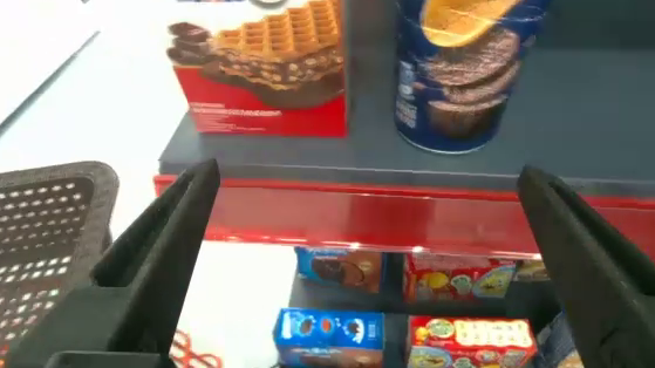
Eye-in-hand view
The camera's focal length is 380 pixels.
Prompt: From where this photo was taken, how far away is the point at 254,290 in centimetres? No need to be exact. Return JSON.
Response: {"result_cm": 60}

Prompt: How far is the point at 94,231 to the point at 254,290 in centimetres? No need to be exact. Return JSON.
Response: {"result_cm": 35}

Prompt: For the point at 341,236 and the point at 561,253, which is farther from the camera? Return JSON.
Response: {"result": "point at 341,236"}

